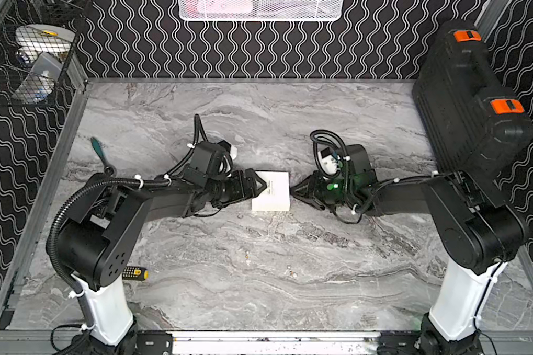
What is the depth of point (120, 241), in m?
0.49
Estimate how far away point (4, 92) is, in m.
0.88
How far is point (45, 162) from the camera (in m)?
1.09
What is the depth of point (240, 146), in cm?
107.0
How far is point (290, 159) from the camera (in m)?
1.05
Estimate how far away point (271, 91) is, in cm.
121.7
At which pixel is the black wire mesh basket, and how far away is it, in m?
(26, 52), 0.840 m
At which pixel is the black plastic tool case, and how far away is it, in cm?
(456, 90), 92.7 cm
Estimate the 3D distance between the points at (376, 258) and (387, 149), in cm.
31.7
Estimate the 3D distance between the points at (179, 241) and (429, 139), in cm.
71.1
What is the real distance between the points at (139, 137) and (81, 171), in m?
0.17
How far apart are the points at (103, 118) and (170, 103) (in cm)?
19.9
